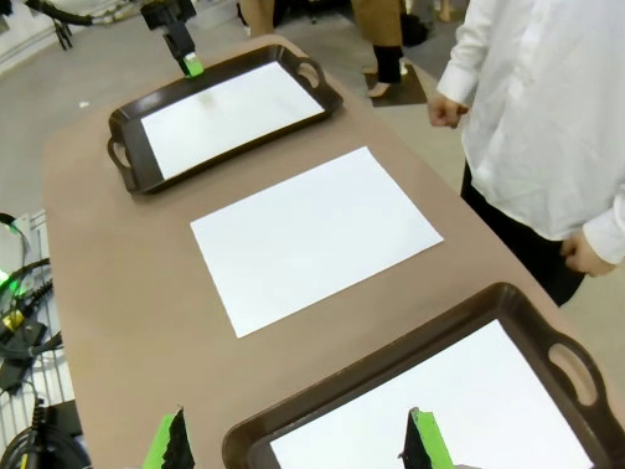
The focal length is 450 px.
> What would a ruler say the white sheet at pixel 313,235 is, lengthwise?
29.4 cm
